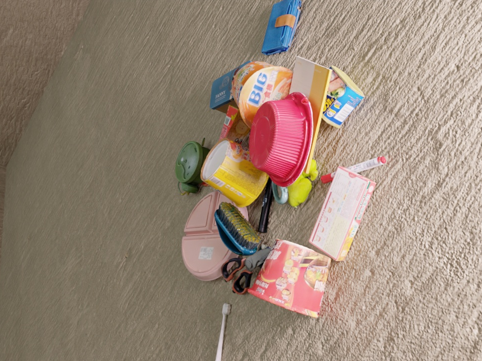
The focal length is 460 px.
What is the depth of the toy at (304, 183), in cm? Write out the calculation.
Opposite edges: (317, 171), (288, 202)
Physical size across the view ≈ 8.9 cm
Size in pixels = sqrt((317 - 288)^2 + (202 - 171)^2) = 42 px
Depth = focal length * physical size / size in pixels = 460 * 8.9 / 42 = 97.5 cm
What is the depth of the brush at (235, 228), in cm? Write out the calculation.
Opposite edges: (218, 205), (256, 252)
Physical size across the view ≈ 13.1 cm
Size in pixels = sqrt((256 - 218)^2 + (252 - 205)^2) = 60 px
Depth = focal length * physical size / size in pixels = 460 * 13.1 / 60 = 100.4 cm
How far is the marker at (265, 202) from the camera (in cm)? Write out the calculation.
Opposite edges: (271, 180), (261, 233)
Physical size across the view ≈ 11.9 cm
Size in pixels = sqrt((271 - 261)^2 + (233 - 180)^2) = 54 px
Depth = focal length * physical size / size in pixels = 460 * 11.9 / 54 = 101.4 cm
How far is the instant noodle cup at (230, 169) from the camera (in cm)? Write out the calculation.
Opposite edges: (208, 153), (262, 192)
Physical size across the view ≈ 14.9 cm
Size in pixels = sqrt((262 - 208)^2 + (192 - 153)^2) = 67 px
Depth = focal length * physical size / size in pixels = 460 * 14.9 / 67 = 102.3 cm
